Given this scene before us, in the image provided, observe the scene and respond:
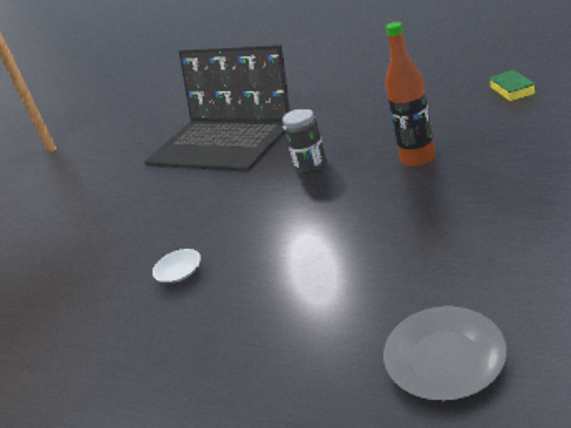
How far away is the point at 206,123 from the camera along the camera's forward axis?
179.5cm

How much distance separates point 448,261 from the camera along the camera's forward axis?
1.10 metres

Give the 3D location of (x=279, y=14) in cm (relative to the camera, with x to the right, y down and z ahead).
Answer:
(-2.4, -78.9, 253.3)

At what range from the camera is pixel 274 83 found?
1648 millimetres

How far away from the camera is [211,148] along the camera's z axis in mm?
1658

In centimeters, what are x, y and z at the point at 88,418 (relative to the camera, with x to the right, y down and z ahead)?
(-29.1, 30.2, 103.2)

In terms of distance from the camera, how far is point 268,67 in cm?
163.9

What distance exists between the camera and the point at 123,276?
51.82 inches

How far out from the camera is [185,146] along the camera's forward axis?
1.71 meters

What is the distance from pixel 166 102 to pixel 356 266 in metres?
1.10

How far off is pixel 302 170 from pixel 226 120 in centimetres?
40.7

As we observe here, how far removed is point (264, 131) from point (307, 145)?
0.27m

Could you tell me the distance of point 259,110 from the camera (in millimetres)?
1702

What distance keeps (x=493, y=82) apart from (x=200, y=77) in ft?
2.52

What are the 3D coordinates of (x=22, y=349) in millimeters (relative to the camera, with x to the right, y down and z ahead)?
(-461, 234, 1212)

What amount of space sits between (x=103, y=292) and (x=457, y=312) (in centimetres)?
67.2

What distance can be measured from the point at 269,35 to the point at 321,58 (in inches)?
15.57

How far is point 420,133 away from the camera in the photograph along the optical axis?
1328 millimetres
